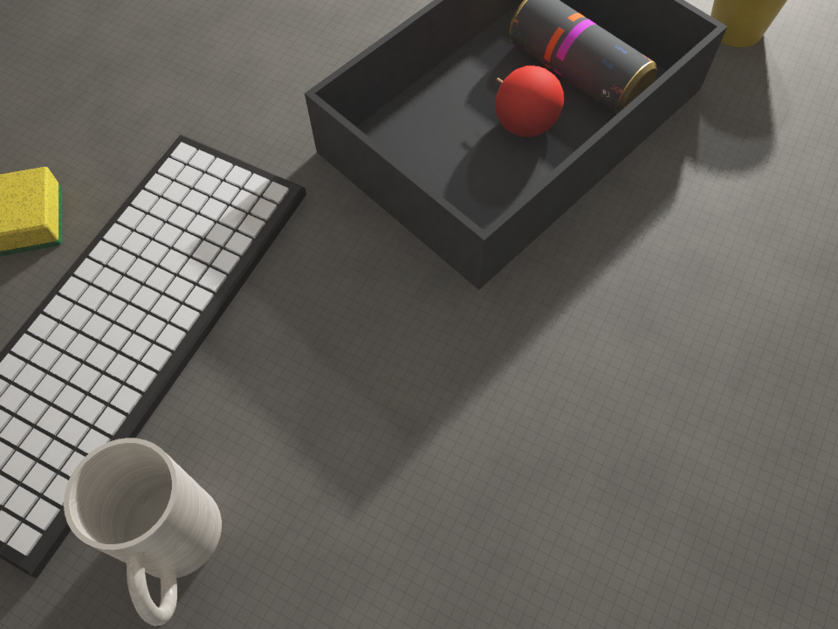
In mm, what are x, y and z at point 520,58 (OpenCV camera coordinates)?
(97, -244, 742)

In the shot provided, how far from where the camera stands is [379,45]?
0.654 m

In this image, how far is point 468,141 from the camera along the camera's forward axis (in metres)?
0.698

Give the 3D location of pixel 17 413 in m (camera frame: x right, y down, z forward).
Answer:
(-0.295, 0.073, 0.572)

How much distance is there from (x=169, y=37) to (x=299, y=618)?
0.561 m

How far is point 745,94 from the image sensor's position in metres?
0.721

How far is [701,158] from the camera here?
0.689 m

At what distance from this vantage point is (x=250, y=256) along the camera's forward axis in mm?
634

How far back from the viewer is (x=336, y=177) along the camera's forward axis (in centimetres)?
68.6

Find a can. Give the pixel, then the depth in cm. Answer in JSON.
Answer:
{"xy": [582, 52], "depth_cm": 68.1}

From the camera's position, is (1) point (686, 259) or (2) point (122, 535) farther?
(1) point (686, 259)

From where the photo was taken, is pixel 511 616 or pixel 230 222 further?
pixel 230 222

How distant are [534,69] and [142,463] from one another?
0.439 meters

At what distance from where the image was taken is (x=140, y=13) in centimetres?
78.2

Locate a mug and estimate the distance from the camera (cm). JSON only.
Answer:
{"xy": [133, 503], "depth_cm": 54.0}

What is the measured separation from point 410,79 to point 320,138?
0.114 meters

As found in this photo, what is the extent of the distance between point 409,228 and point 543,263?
0.115 m

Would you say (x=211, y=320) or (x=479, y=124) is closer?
(x=211, y=320)

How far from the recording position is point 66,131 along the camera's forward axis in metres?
0.715
